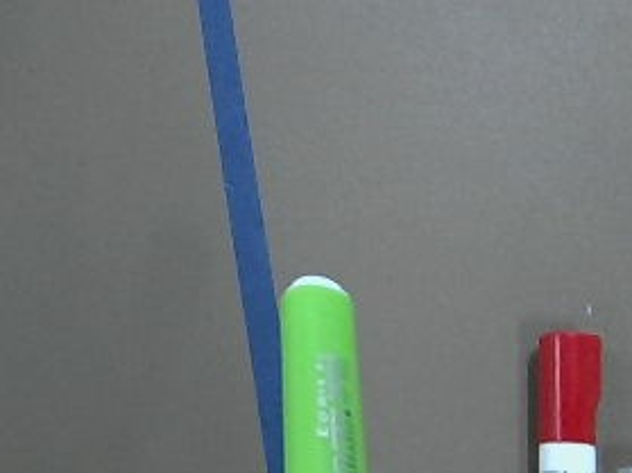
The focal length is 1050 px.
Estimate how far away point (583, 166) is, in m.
0.31
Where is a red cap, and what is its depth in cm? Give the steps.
Location: (567, 392)
Edge pixels: (566, 439), (571, 330)
Span in pixels = √((571 − 566)² + (439 − 330)²) = 109 px
Actual span ≈ 3.0 cm
Depth = focal length × actual span / span in pixels = 1050 × 3.0 / 109 = 28.9 cm
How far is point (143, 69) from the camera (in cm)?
32.8
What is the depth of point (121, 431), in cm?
30.3
